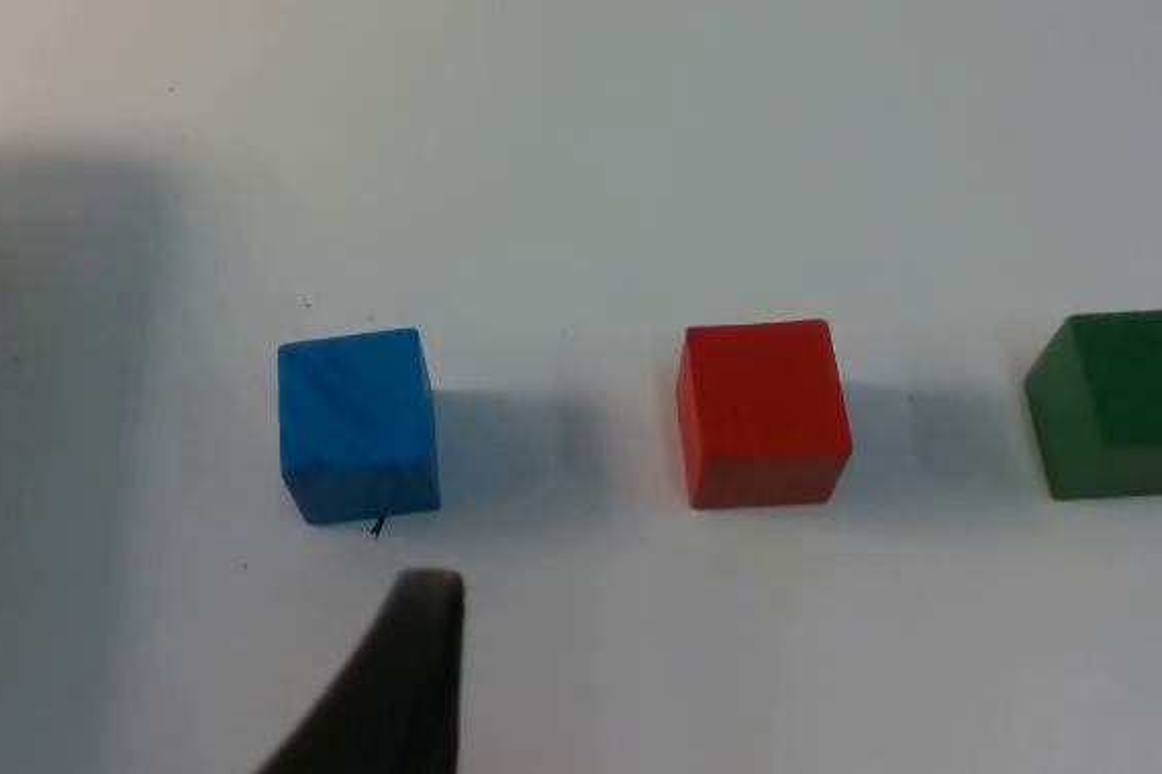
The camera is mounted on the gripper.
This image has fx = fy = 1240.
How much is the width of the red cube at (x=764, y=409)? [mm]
55 mm
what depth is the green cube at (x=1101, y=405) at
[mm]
394 mm
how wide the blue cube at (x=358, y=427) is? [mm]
49 mm
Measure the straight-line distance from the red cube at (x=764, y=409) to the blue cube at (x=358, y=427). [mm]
130 mm
